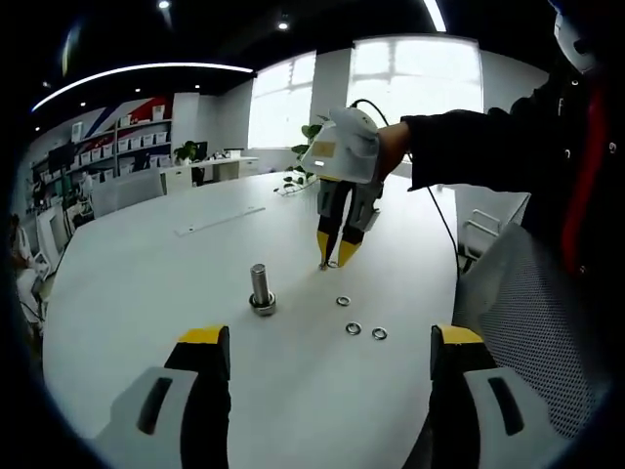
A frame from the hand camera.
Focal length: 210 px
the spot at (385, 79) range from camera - 203.5 centimeters.
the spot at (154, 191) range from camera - 79.8 centimeters.
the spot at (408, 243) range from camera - 48.4 centimeters.
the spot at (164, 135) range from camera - 350.6 centimeters.
